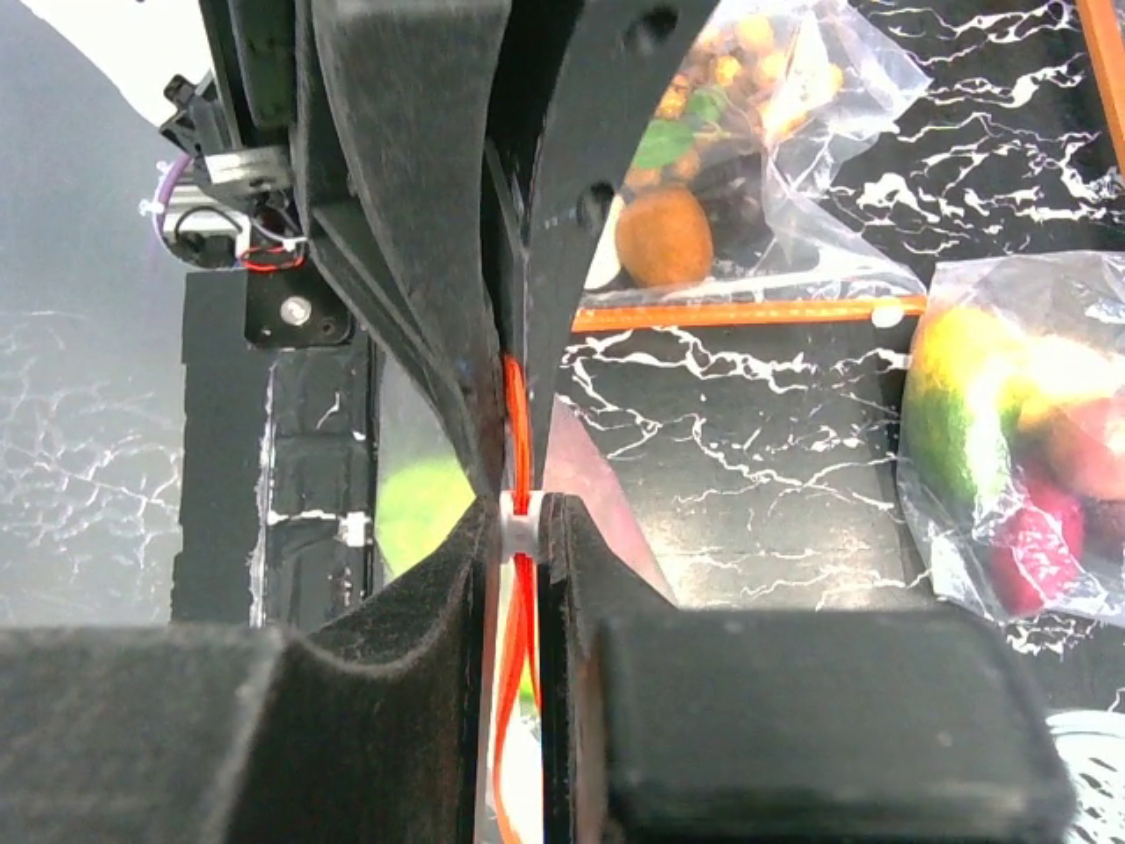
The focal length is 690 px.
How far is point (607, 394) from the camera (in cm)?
45.4
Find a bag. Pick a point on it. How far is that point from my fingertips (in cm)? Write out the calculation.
Where the fingertips would meet: at (526, 506), depth ≈ 14.9 cm
Bag: at (1013, 403), depth ≈ 39.3 cm
Forward = object depth - fingertip depth = 39.3 - 14.9 = 24.4 cm
Right of the fingertips ≈ 26.6 cm
Down from the fingertips ≈ -3.1 cm
Distance = √(forward² + right² + down²) = √(24.4² + 26.6² + (-3.1)²) = 36.2 cm
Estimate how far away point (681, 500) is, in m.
0.442
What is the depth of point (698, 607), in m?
0.429
